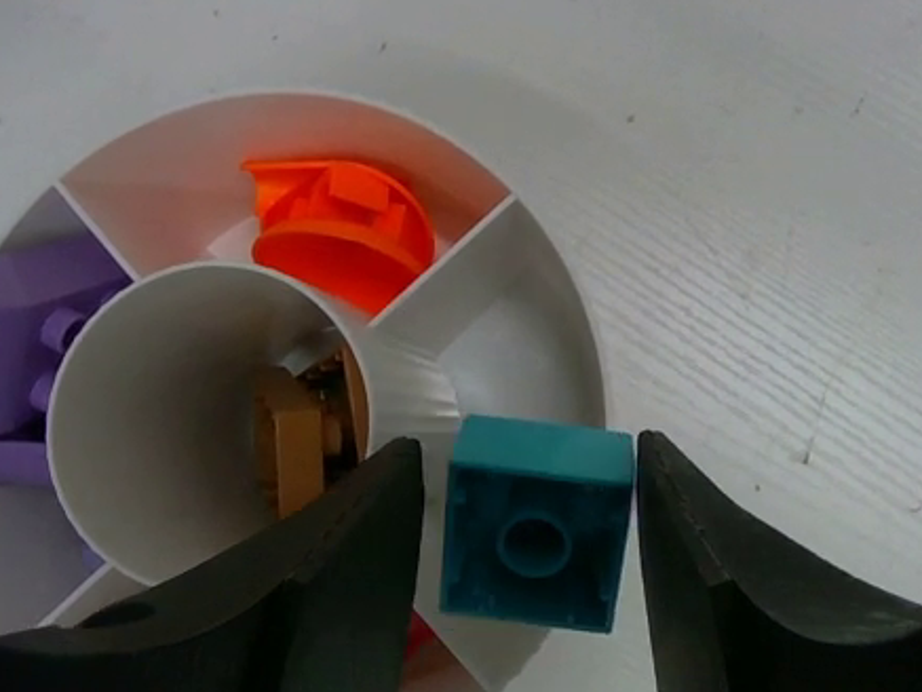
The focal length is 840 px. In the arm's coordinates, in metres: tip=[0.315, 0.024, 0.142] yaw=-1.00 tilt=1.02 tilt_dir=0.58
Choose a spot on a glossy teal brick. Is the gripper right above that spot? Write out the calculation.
Glossy teal brick: pixel (539, 490)
Going straight down, the gripper lands at: (529, 455)
Gap right in the image ≈ 0.002 m
Gap up in the image ≈ -0.006 m
Image right, in the arm's axes = (cos(yaw), sin(yaw)) = (cos(-1.00), sin(-1.00)) = (0.540, -0.841)
Image up, in the arm's axes = (-sin(yaw), cos(yaw)) = (0.841, 0.540)
Move = gap right × image right + gap up × image up = 0.002 × (0.540, -0.841) + (-0.006) × (0.841, 0.540) = (-0.004, -0.005) m
Target = tip + move = (0.315, 0.024) + (-0.004, -0.005) = (0.311, 0.019) m
Distance to move = √((-0.004)² + (-0.005)²) = 0.006 m
Lined up (within 0.02 m)? 0.006 < 0.02, so yes
